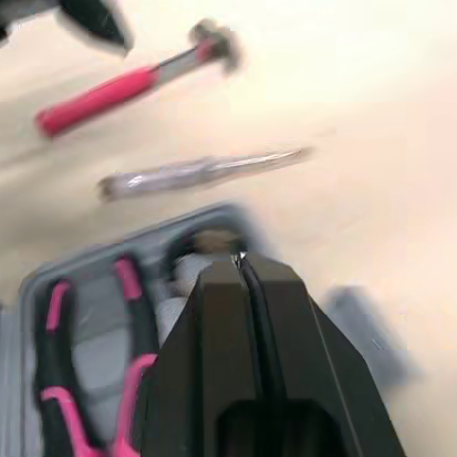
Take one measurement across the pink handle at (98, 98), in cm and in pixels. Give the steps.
Physical size ≈ 11.0 cm
Endpoints: (40, 128), (156, 70)
Apparent size = √((156 - 40)² + (128 - 70)²) = 130 px
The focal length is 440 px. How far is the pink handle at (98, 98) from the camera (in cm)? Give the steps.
Distance from the camera = focal length · physical size / apparent size = 440 · 11.0 / 130 = 37.2 cm
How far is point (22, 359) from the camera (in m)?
0.199
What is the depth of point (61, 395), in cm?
18.1
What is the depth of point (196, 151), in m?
0.303
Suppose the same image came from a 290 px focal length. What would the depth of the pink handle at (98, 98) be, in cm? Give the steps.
Distance from the camera = focal length · physical size / apparent size = 290 · 11.0 / 130 = 24.5 cm
